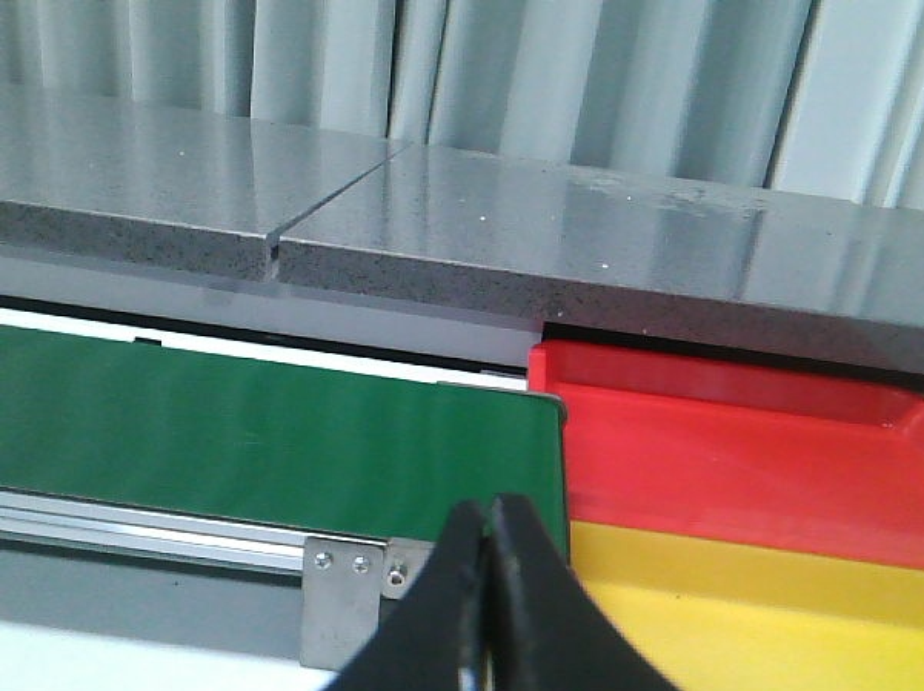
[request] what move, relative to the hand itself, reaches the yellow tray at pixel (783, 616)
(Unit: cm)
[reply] right by 14.8 cm; down by 19.6 cm; forward by 22.5 cm
